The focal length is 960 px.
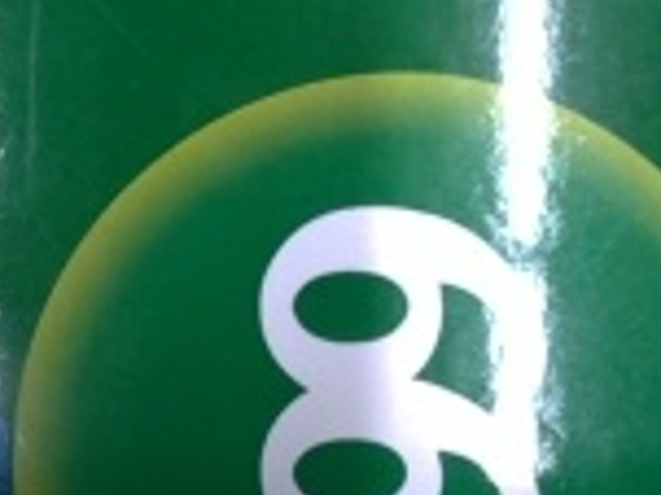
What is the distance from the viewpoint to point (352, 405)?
68 mm

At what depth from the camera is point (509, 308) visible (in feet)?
0.226

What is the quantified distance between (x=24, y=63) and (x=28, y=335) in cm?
1.9

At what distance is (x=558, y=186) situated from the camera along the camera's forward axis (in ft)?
0.227

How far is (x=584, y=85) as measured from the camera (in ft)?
0.227

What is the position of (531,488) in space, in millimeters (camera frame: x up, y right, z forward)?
(-18, 15, 69)

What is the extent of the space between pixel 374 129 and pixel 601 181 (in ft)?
0.055

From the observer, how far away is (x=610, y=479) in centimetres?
7.0

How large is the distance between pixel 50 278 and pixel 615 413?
0.042 meters

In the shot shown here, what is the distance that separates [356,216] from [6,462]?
0.031 metres

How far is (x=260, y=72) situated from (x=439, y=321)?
22 mm

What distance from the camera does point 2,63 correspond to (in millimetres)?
67

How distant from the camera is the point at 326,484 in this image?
68 millimetres

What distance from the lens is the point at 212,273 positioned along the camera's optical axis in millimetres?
68

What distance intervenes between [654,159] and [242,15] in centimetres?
3.1

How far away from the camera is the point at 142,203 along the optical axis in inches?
2.65

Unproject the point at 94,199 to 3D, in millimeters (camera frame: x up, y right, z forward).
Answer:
(3, -17, 67)

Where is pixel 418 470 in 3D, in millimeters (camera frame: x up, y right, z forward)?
(-16, 6, 68)
